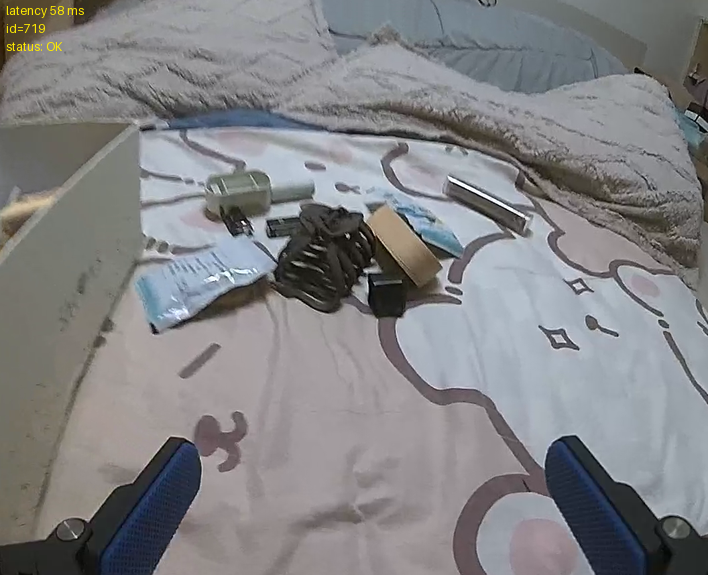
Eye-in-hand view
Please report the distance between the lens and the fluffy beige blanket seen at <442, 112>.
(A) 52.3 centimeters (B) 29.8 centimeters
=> (A)
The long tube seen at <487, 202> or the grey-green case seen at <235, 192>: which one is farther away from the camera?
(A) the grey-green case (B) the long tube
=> (B)
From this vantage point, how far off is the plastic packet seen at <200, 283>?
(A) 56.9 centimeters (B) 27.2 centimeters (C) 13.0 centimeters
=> (B)
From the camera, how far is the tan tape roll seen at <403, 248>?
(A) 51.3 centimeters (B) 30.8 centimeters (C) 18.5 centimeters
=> (B)
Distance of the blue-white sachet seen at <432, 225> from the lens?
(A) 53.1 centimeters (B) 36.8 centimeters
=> (B)
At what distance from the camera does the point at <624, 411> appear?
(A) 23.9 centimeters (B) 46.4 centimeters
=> (A)
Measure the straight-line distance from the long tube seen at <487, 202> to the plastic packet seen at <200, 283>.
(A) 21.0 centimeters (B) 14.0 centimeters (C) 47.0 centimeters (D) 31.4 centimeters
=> (D)
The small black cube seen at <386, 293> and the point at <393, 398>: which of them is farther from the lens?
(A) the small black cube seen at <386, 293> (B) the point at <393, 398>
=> (A)
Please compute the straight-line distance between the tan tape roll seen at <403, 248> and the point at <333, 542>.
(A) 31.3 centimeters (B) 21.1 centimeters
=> (B)
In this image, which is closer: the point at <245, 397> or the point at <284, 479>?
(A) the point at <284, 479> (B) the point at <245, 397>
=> (A)
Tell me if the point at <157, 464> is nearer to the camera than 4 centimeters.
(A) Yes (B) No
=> (B)
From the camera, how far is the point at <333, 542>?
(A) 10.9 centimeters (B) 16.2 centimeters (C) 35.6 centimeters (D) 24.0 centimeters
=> (B)
